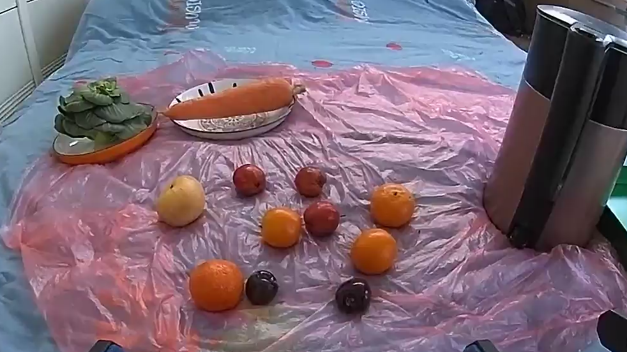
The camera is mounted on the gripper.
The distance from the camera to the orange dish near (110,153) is 483 mm.
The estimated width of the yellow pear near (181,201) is 50 mm.
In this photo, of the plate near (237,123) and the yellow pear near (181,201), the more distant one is the plate.
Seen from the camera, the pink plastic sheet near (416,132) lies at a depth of 499 mm.
